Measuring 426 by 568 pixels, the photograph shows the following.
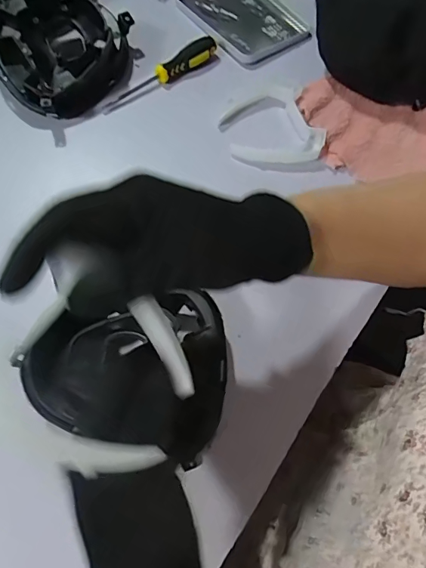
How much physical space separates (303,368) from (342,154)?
0.770ft

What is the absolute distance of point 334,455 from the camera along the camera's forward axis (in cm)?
35.2

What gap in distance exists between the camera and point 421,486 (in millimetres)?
208

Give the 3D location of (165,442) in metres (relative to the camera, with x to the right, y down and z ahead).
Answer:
(-0.036, 0.118, 0.325)

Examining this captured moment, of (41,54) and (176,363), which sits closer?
(176,363)

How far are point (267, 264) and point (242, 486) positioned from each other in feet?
0.560

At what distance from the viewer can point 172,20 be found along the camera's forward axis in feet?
1.822

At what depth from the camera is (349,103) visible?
1.581 ft

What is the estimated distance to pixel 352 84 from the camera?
0.521 metres

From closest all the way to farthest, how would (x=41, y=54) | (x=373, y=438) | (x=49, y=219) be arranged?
1. (x=49, y=219)
2. (x=373, y=438)
3. (x=41, y=54)

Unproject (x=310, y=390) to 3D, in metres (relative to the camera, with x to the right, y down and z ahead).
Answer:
(0.080, 0.088, 0.358)

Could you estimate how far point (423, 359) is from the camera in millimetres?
275

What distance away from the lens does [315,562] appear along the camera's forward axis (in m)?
0.272

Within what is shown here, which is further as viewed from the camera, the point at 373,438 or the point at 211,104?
the point at 211,104

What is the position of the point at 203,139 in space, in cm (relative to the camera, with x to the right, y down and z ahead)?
(-1.2, -17.7, 53.3)

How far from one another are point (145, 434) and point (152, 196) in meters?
0.180

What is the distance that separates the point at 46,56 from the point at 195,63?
0.165 meters

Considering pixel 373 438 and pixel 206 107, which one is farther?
pixel 206 107

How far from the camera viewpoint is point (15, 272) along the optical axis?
8.09 inches

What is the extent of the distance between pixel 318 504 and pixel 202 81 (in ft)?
1.481

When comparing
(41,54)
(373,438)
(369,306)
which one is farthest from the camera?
(41,54)

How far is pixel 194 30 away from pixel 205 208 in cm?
39.5

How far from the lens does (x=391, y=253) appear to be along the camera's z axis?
0.322m
